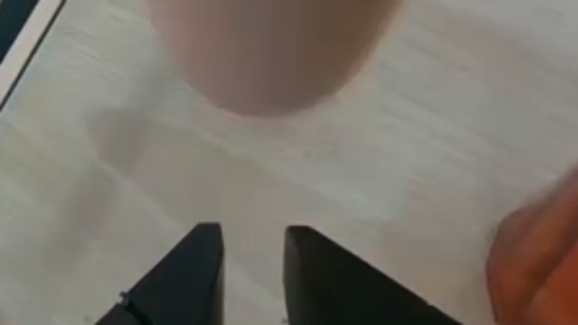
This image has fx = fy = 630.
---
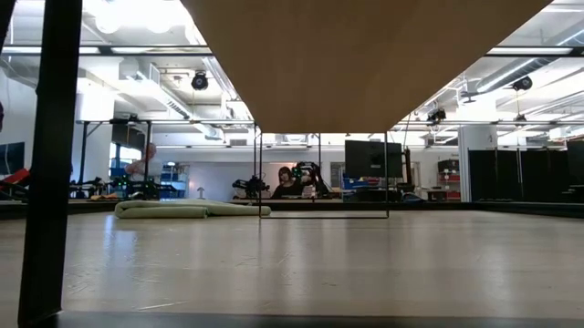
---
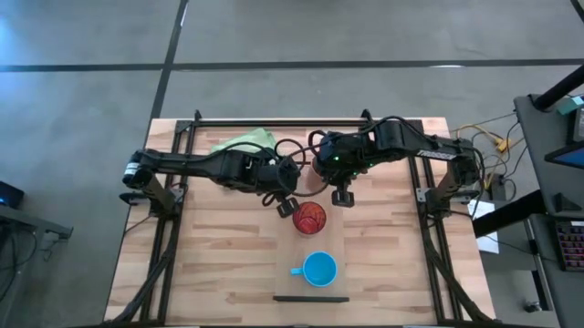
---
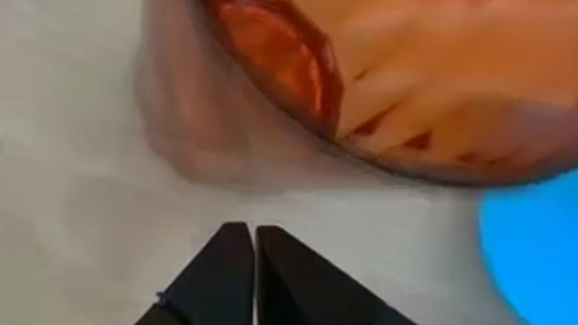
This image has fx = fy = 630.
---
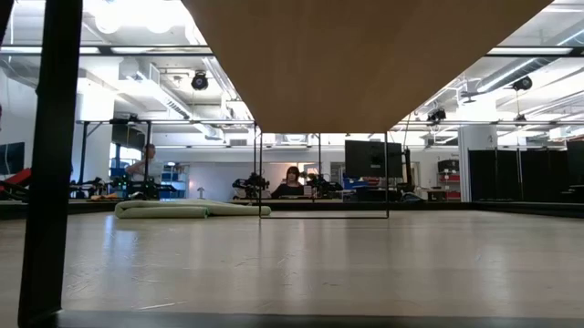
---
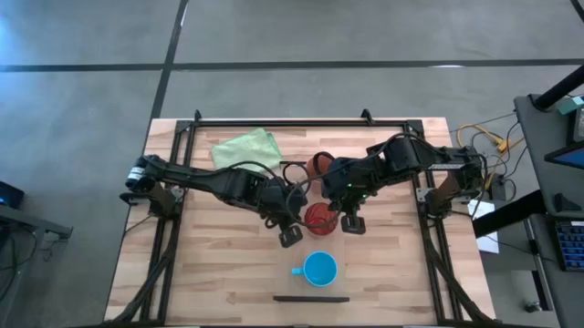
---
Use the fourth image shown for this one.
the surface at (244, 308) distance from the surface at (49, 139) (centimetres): 12.9
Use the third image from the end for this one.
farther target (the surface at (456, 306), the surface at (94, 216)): surface at (456, 306)
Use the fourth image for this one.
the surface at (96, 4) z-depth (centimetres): 19.4
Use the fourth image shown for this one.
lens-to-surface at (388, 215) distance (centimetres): 22.1
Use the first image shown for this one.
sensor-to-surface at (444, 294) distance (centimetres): 21.6
